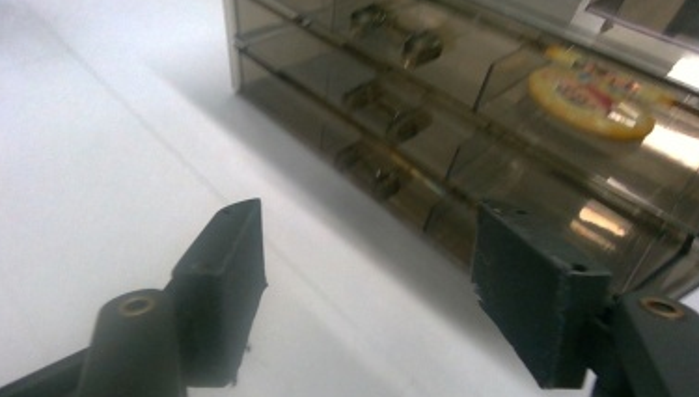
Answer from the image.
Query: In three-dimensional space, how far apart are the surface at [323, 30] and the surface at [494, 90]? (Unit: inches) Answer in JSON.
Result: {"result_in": 3.2}
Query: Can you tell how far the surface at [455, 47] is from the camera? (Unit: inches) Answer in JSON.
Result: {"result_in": 5.3}
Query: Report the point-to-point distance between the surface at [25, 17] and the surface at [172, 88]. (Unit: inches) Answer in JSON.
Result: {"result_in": 6.1}
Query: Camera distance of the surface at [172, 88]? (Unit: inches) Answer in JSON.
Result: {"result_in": 10.1}
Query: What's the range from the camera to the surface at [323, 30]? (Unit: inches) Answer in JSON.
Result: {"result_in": 6.9}
